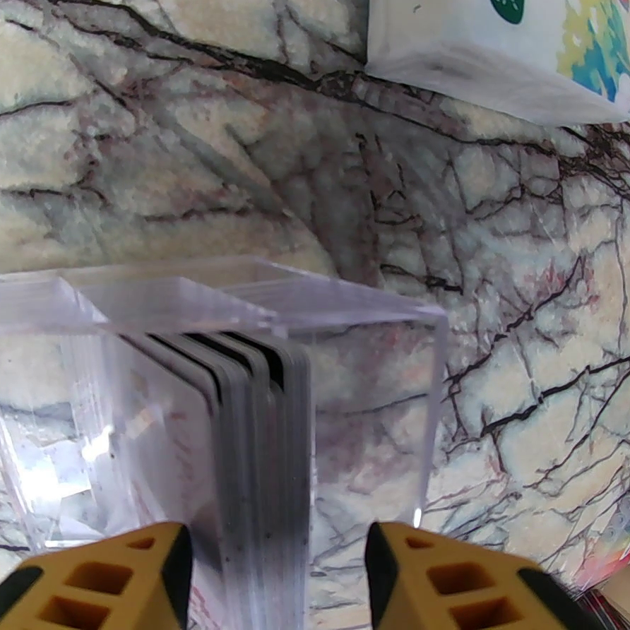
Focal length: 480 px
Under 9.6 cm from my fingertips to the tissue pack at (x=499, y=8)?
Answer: nope
